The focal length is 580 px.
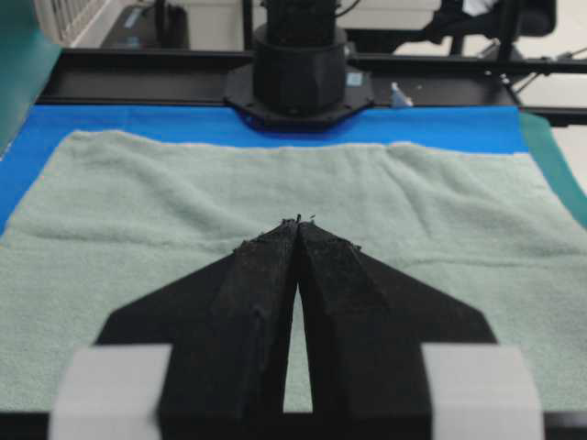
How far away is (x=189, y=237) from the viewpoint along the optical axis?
0.52 meters

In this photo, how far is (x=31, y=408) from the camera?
8.6cm
